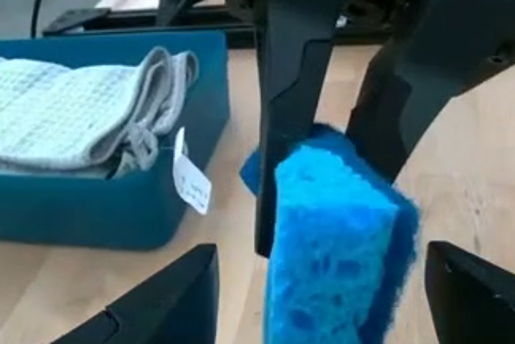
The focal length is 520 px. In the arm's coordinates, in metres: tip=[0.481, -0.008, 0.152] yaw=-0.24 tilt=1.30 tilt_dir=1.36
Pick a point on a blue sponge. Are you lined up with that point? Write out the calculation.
Blue sponge: pixel (347, 226)
Spot straight below the gripper: (318, 260)
Offset right in the image: about 0.004 m
Offset up in the image: about -0.023 m (measured parallel to the ground, though from here the point appears above the landing spot)
Image right, in the arm's axes = (cos(yaw), sin(yaw)) = (cos(-0.24), sin(-0.24)) = (0.971, -0.238)
Image up, in the arm's axes = (-sin(yaw), cos(yaw)) = (0.238, 0.971)
Move = offset right * image right + offset up * image up = 0.004 * (0.971, -0.238) + (-0.023) * (0.238, 0.971) = (-0.002, -0.023) m
Target = tip + move = (0.481, -0.008) + (-0.002, -0.023) = (0.479, -0.031) m
Distance to move = sqrt((-0.002)^2 + (-0.023)^2) = 0.023 m
Lined up (within 0.02 m)? 0.023 >= 0.02, so no
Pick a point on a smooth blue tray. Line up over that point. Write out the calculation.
Smooth blue tray: pixel (64, 211)
Spot straight below the gripper: (318, 260)
Offset right in the image: about -0.149 m
Offset up in the image: about 0.161 m
Image right, in the arm's axes = (cos(yaw), sin(yaw)) = (cos(-0.24), sin(-0.24)) = (0.971, -0.238)
Image up, in the arm's axes = (-sin(yaw), cos(yaw)) = (0.238, 0.971)
Move = offset right * image right + offset up * image up = -0.149 * (0.971, -0.238) + 0.161 * (0.238, 0.971) = (-0.106, 0.192) m
Target = tip + move = (0.481, -0.008) + (-0.106, 0.192) = (0.375, 0.184) m
Distance to move = sqrt((-0.106)^2 + 0.192^2) = 0.219 m
Lined up already (within 0.02 m)? 0.219 >= 0.02, so no
